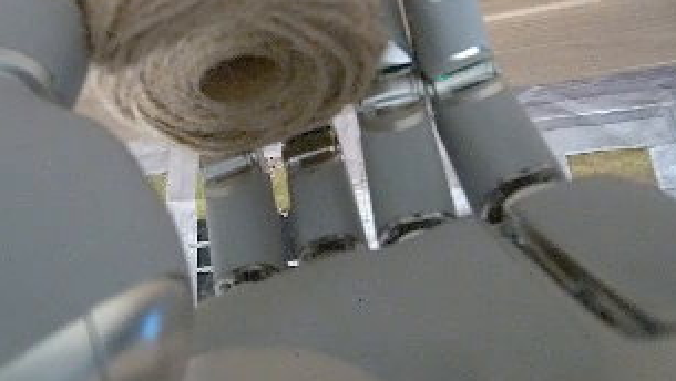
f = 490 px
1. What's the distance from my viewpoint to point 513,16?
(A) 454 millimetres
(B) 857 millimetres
(A) 454 millimetres
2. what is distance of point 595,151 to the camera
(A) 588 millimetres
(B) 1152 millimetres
(A) 588 millimetres
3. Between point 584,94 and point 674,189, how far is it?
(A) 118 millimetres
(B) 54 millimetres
(A) 118 millimetres
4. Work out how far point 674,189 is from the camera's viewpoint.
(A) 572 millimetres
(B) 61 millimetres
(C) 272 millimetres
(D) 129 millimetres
(A) 572 millimetres
